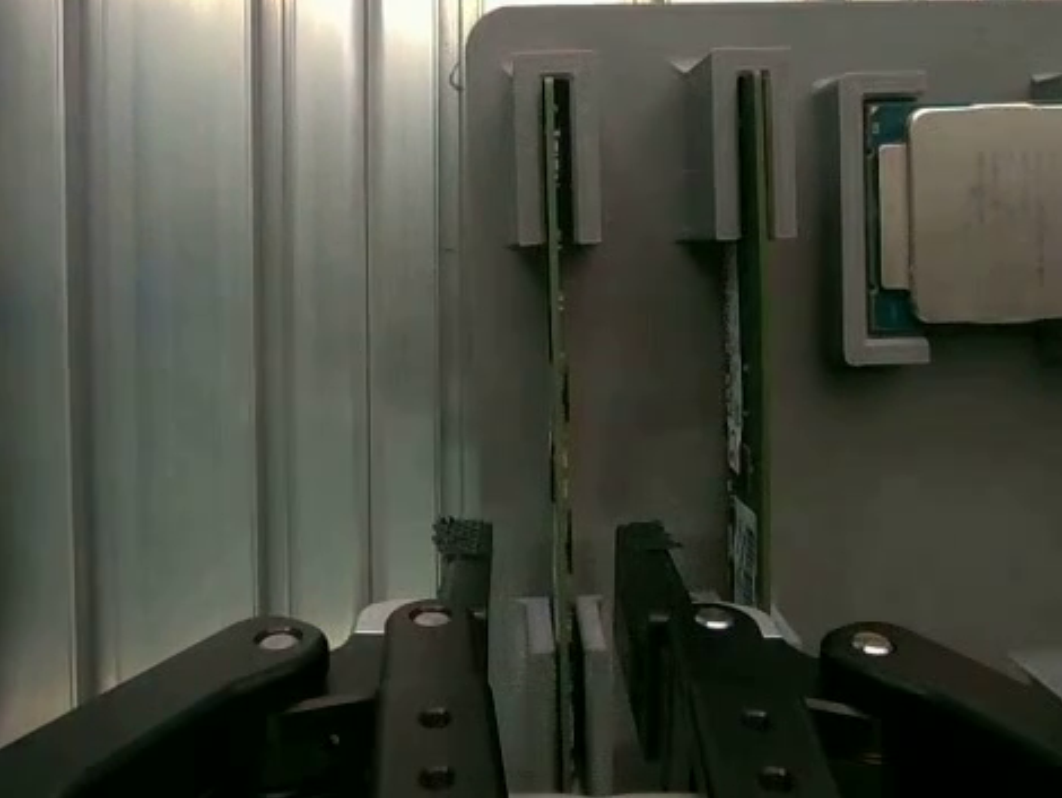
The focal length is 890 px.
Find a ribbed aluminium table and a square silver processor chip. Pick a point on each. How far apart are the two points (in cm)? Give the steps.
Ribbed aluminium table: at (204, 283), depth ≈ 19.0 cm
Square silver processor chip: at (1004, 213), depth ≈ 17.4 cm
Gap in the image plane ≈ 16.3 cm
Depth gap = 19.0 - 17.4 = 1.6 cm
Distance = √(gap in the image plane² + depth gap²) = √(16.3² + 1.6²) = 16.4 cm
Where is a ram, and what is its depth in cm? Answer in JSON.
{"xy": [561, 376], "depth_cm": 16.8}
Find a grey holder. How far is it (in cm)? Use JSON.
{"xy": [929, 464], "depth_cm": 18.9}
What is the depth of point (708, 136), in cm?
16.7
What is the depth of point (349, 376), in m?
0.19
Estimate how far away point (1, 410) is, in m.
0.19
